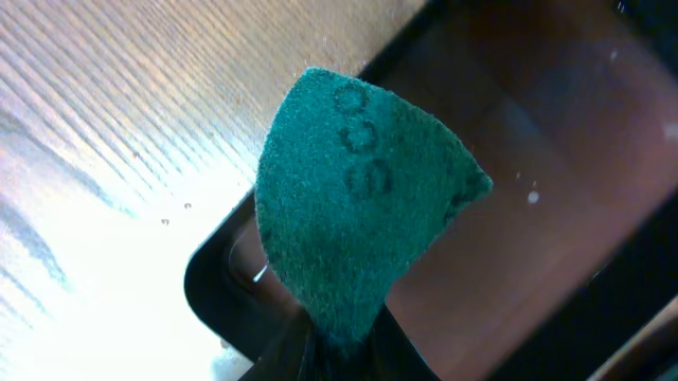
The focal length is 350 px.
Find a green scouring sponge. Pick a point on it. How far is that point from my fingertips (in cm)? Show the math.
Where the fingertips would meet: pixel (338, 313), depth ≈ 9.5 cm
Green scouring sponge: pixel (360, 201), depth ≈ 7.7 cm
Forward = object depth − fingertip depth = 7.7 − 9.5 = -1.8 cm
Right of the fingertips ≈ 0.5 cm
Down from the fingertips ≈ -3.1 cm
Distance = √(forward² + right² + down²) = √((-1.8)² + 0.5² + (-3.1)²) = 3.6 cm
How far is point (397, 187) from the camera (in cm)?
7.8
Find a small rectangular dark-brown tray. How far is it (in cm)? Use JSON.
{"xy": [551, 213], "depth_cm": 20.1}
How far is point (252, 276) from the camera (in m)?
0.20
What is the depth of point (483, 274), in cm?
20.4
